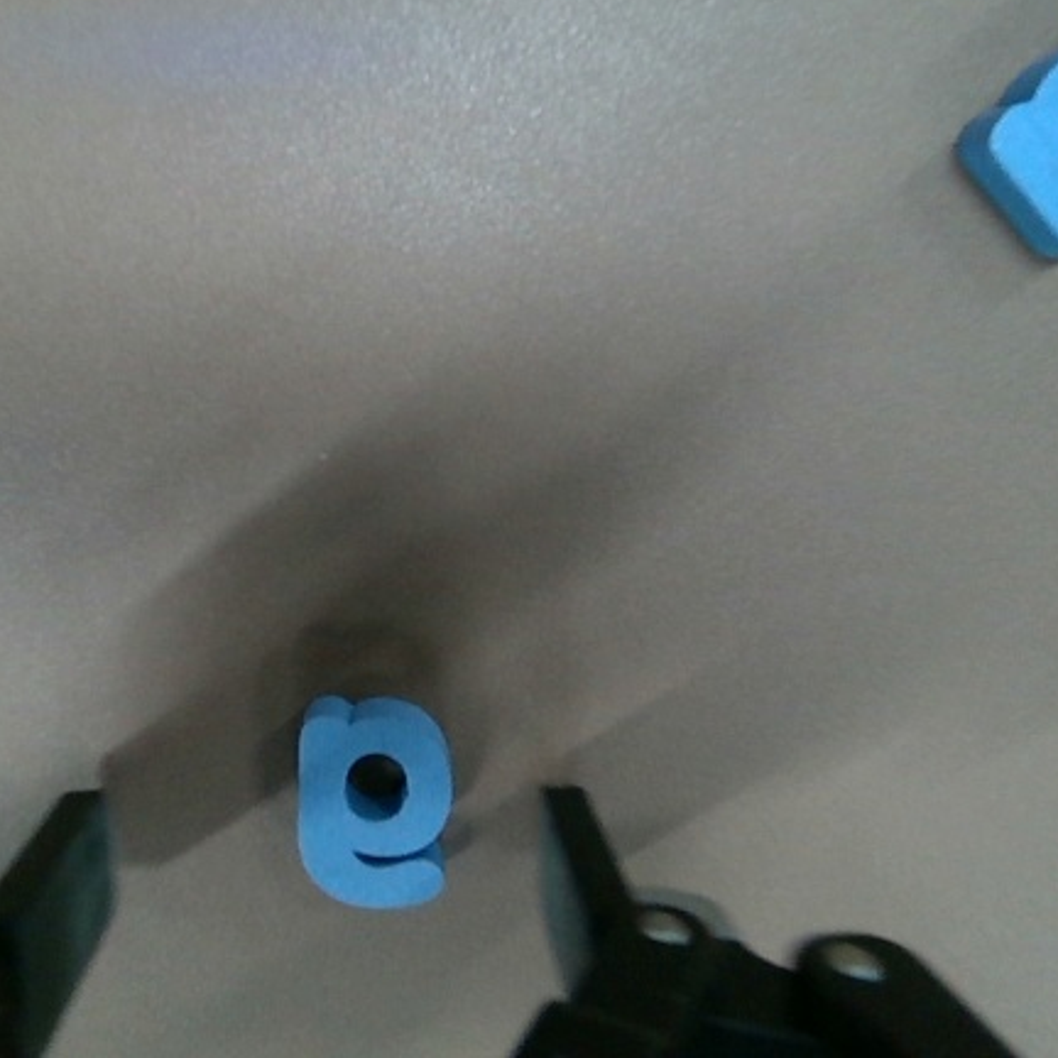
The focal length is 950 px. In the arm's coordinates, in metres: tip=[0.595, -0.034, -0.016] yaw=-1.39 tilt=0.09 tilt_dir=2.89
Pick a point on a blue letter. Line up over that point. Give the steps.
Blue letter: pixel (375, 797)
Spot straight below the gripper: (325, 819)
Error right in the picture ≈ 0.010 m
Error up in the picture ≈ 0.016 m
Picture right, in the arm's axes = (cos(yaw), sin(yaw)) = (cos(-1.39), sin(-1.39)) = (0.180, -0.984)
Picture up, in the arm's axes = (-sin(yaw), cos(yaw)) = (0.984, 0.180)
Move = error right × picture right + error up × picture up = 0.010 × (0.180, -0.984) + 0.016 × (0.984, 0.180) = (0.018, -0.007) m
Target = tip + move = (0.595, -0.034) + (0.018, -0.007) = (0.613, -0.041) m
Distance to move = √(0.018² + (-0.007)²) = 0.019 m
Lined up to begin with (within 0.02 m)? 0.019 < 0.02, so yes
